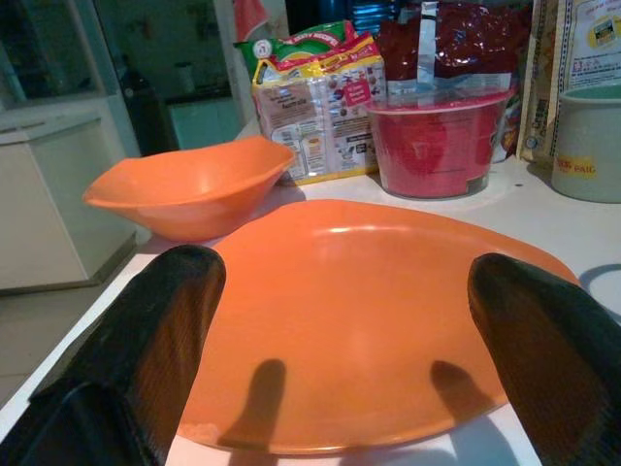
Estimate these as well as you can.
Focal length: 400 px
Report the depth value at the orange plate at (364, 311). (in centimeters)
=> Approximately 23.1 cm.
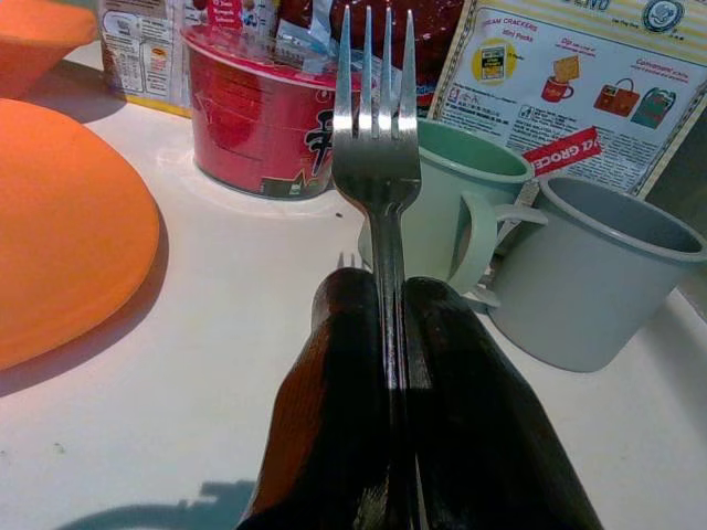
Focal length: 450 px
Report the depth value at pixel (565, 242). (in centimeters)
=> Approximately 21.5 cm.
